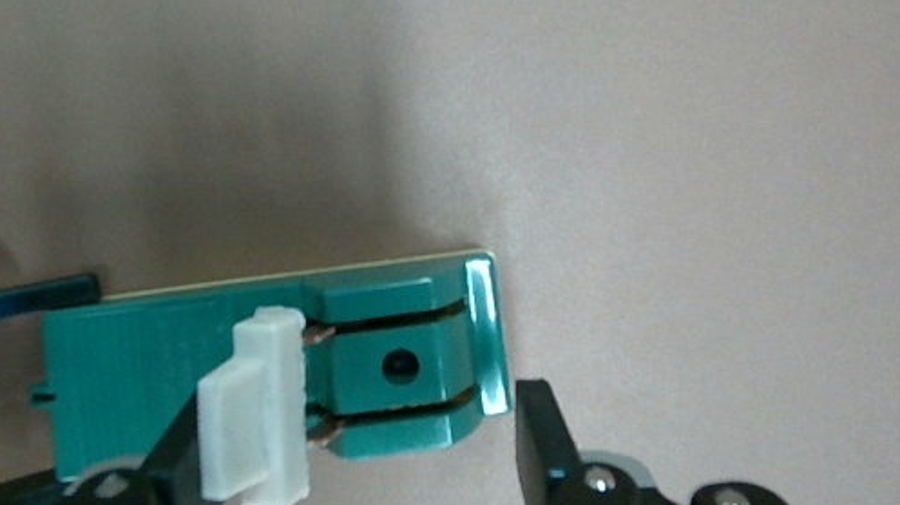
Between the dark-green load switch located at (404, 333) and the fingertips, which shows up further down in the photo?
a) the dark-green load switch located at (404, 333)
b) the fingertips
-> b) the fingertips
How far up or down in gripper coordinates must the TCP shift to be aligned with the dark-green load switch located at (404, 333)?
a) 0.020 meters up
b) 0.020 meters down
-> a) 0.020 meters up
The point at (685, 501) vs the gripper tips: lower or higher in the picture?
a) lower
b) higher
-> a) lower
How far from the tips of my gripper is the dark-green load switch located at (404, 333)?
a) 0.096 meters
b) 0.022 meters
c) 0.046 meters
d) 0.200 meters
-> b) 0.022 meters
